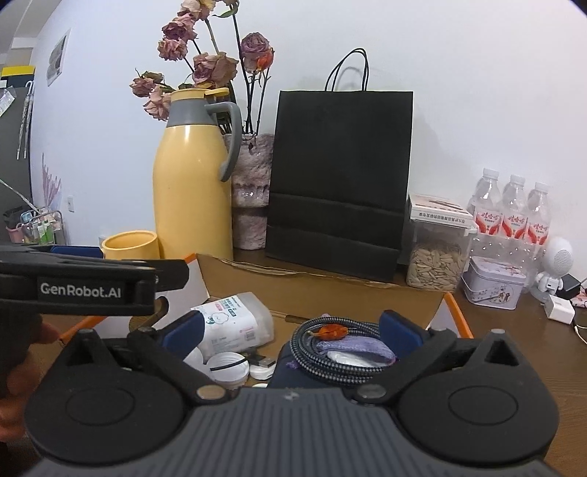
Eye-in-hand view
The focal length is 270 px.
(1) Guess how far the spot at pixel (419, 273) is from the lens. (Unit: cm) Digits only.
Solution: 42.9
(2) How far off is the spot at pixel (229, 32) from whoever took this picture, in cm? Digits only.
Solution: 54.3
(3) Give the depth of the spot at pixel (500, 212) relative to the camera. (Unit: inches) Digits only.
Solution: 15.8
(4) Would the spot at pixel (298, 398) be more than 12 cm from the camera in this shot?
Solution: nope
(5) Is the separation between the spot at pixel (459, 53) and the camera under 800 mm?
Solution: yep
